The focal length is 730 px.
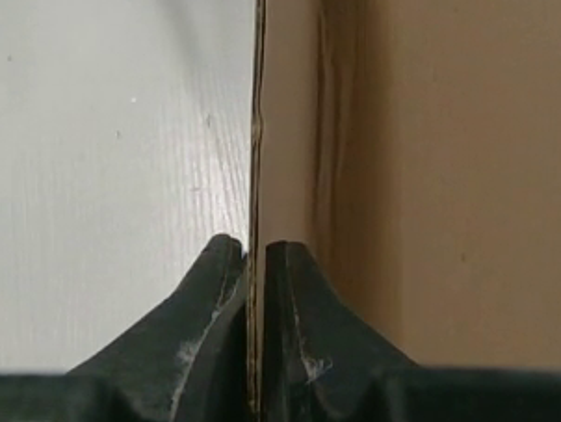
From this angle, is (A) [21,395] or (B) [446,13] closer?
(A) [21,395]

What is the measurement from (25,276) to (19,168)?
2.66 inches

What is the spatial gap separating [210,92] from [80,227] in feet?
0.354

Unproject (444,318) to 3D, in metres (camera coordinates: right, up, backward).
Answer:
(0.052, -0.034, -0.235)

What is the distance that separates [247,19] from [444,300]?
244 millimetres

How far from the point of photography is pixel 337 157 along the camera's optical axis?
23.6cm

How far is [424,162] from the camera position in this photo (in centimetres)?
24.1

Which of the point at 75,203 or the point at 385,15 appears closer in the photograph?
the point at 385,15

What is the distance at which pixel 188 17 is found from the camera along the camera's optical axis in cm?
43.3

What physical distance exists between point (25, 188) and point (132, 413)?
1.382 ft

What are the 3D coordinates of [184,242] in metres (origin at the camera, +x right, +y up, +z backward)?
(-0.052, -0.017, -0.398)

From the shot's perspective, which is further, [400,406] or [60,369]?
[60,369]

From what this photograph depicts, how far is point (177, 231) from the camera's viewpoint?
40.1cm

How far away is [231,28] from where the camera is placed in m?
0.423

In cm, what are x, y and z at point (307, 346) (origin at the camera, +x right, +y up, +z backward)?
(0.3, -1.6, -8.9)

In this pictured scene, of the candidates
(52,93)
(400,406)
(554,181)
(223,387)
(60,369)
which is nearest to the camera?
(400,406)

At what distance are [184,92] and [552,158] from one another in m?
0.213

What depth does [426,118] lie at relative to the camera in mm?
245

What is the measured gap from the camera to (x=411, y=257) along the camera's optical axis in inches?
9.02

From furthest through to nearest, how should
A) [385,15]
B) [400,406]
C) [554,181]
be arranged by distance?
1. [554,181]
2. [385,15]
3. [400,406]

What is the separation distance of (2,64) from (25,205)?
0.101 metres

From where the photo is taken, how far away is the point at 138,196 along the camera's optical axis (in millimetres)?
413

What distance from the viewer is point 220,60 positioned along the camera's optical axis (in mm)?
420
